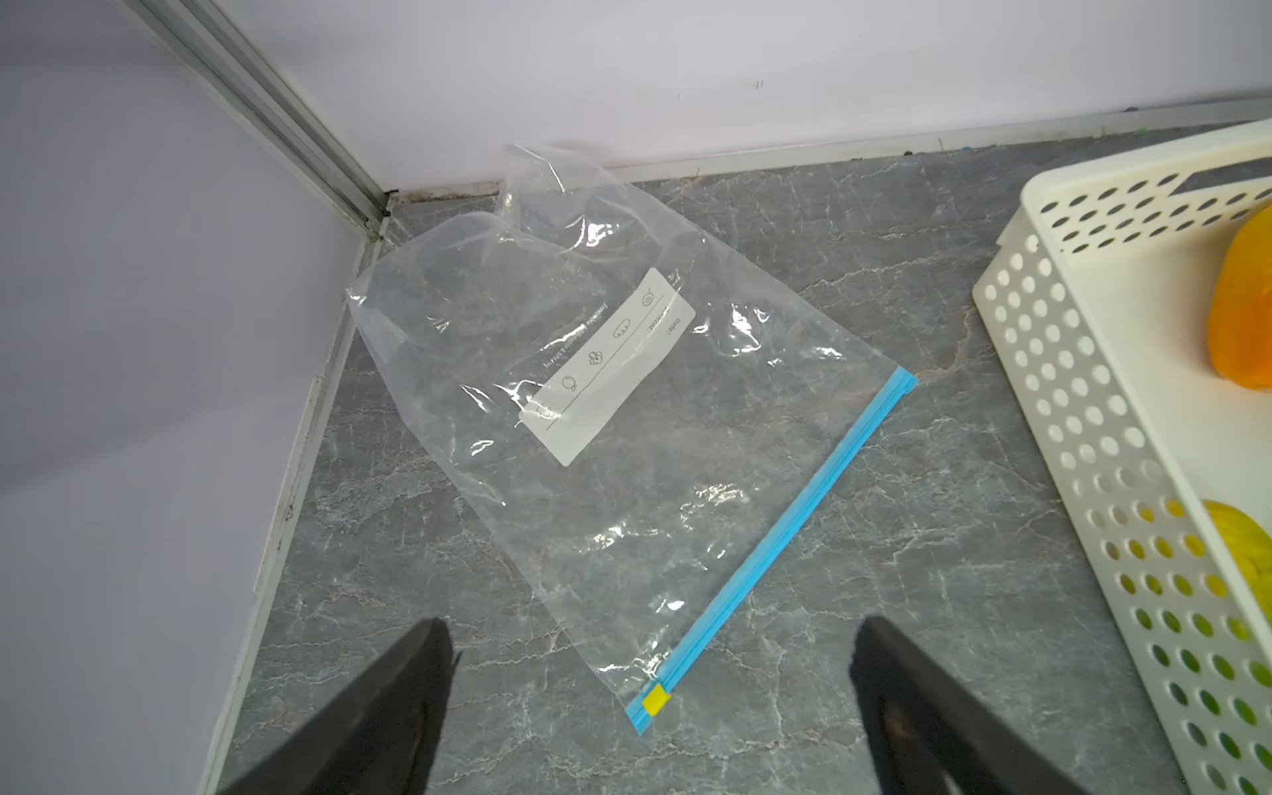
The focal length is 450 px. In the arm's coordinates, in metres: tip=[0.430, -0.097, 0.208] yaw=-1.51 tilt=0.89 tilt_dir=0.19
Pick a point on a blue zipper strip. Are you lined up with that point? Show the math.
Blue zipper strip: pixel (903, 382)
Where the gripper would land if lowered straight down: (693, 615)
Error right in the picture ≈ 0.144 m
Error up in the picture ≈ 0.131 m
Picture right, in the arm's axes = (cos(yaw), sin(yaw)) = (cos(-1.51), sin(-1.51)) = (0.061, -0.998)
Picture up, in the arm's axes = (-sin(yaw), cos(yaw)) = (0.998, 0.061)
Move = error right × picture right + error up × picture up = 0.144 × (0.061, -0.998) + 0.131 × (0.998, 0.061) = (0.140, -0.136) m
Goal = tip + move = (0.430, -0.097) + (0.140, -0.136) = (0.570, -0.233) m
Length of the move = √(0.140² + (-0.136)²) = 0.195 m
Lined up (within 0.02 m)? 0.195 ≥ 0.02, so no
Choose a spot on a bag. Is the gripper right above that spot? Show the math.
Bag: pixel (638, 401)
Where the gripper would land if lowered straight down: (693, 615)
Error right in the picture ≈ -0.034 m
Error up in the picture ≈ 0.131 m
Picture right, in the arm's axes = (cos(yaw), sin(yaw)) = (cos(-1.51), sin(-1.51)) = (0.061, -0.998)
Picture up, in the arm's axes = (-sin(yaw), cos(yaw)) = (0.998, 0.061)
Move = error right × picture right + error up × picture up = -0.034 × (0.061, -0.998) + 0.131 × (0.998, 0.061) = (0.129, 0.042) m
Goal = tip + move = (0.430, -0.097) + (0.129, 0.042) = (0.559, -0.055) m
Length of the move = √(0.129² + 0.042²) = 0.136 m
Lined up (within 0.02 m)? 0.136 ≥ 0.02, so no
